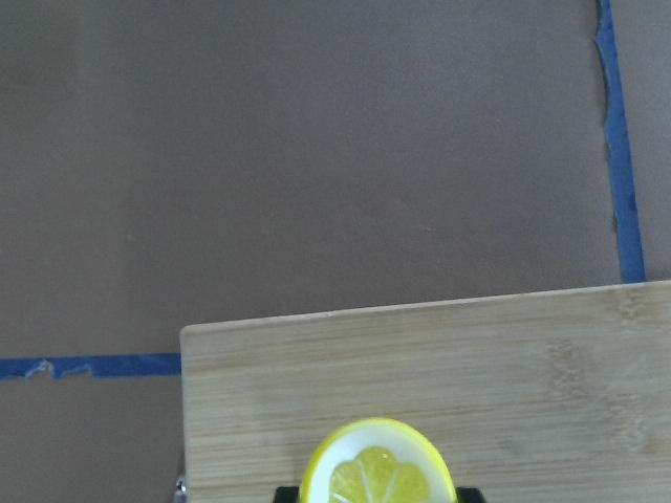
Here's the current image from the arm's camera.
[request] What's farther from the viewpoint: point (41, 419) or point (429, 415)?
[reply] point (41, 419)
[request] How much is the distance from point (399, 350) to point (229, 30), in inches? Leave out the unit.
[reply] 7.1
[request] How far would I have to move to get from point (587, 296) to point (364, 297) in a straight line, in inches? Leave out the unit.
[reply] 3.7
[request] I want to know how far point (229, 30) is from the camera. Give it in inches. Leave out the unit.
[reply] 9.7
